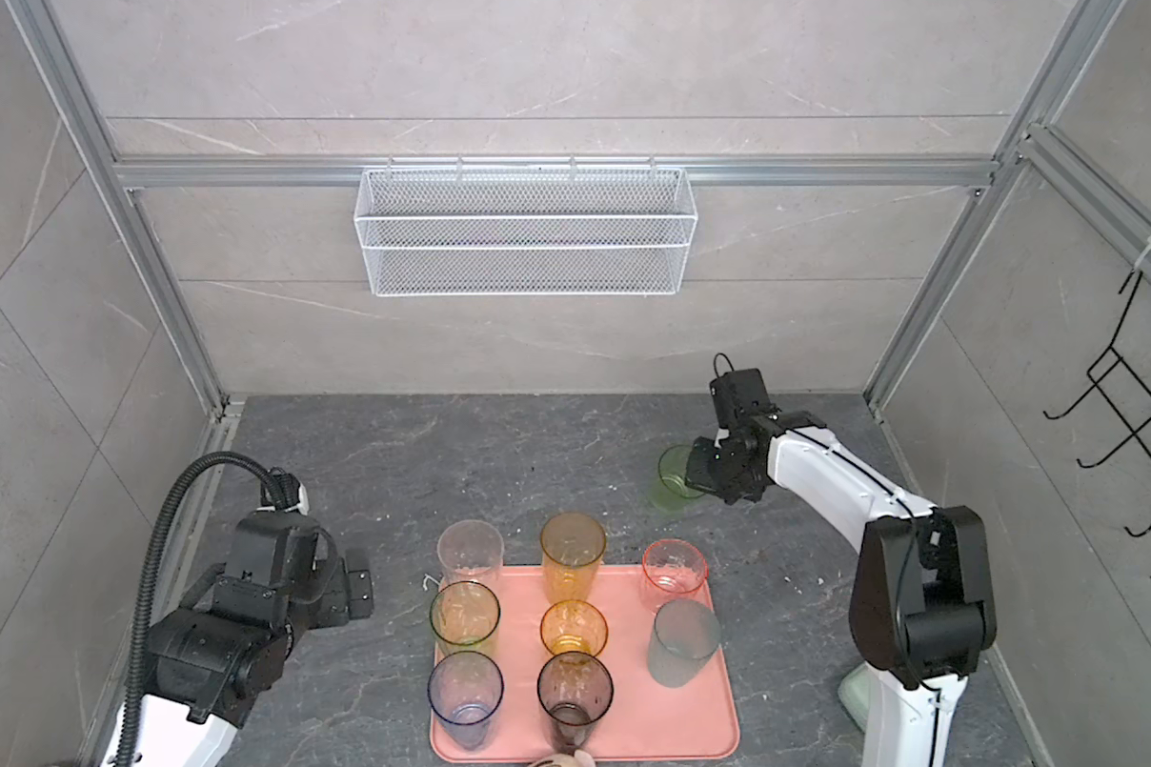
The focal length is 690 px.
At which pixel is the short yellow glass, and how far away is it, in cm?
(569, 624), 91.0 cm
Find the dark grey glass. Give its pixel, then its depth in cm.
(573, 701), 87.0 cm
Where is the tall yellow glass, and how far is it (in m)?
(571, 562), 0.854 m
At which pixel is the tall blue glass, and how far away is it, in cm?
(468, 700), 85.5 cm
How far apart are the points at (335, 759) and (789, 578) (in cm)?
66.3
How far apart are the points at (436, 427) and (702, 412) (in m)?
0.465
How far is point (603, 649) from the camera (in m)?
0.837
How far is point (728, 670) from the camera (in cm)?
90.6
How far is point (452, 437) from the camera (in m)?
1.185
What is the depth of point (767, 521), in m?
1.069
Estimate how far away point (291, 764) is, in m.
0.838
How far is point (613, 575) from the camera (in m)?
1.002
